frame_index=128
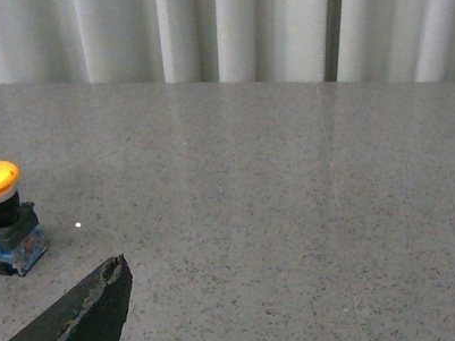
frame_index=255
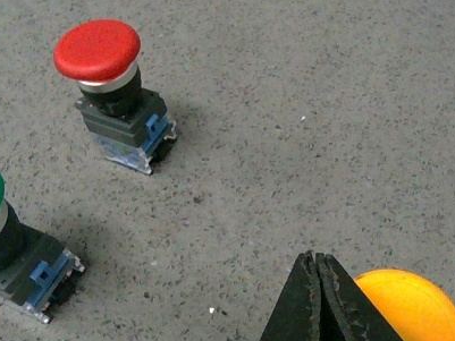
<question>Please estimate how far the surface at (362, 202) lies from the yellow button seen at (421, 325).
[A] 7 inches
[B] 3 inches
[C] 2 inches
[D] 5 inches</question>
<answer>[D]</answer>
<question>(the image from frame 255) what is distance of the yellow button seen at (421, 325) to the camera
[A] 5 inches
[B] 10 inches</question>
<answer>[A]</answer>
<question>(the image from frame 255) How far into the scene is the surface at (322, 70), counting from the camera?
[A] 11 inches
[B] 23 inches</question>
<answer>[A]</answer>
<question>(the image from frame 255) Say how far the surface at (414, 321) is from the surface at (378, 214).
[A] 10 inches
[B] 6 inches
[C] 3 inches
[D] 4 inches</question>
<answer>[D]</answer>
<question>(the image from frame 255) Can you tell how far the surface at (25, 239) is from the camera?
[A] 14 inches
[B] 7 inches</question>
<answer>[B]</answer>
